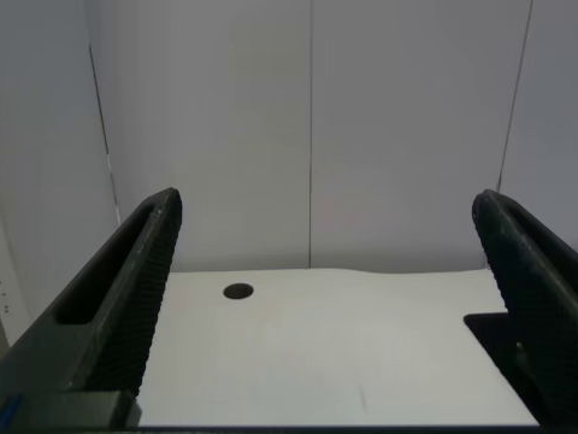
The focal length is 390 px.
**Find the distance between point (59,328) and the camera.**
That's 7.4 cm.

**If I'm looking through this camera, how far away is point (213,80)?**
Roughly 72.8 cm.

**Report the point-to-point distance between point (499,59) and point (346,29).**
Best guess: 29.9 cm.

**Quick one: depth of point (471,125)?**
I'd say 76.5 cm.

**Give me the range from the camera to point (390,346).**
Approximately 60.5 cm.

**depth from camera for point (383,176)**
80.0 cm.

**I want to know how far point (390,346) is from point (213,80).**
It comes to 56.1 cm.

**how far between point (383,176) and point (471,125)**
About 19.9 cm.

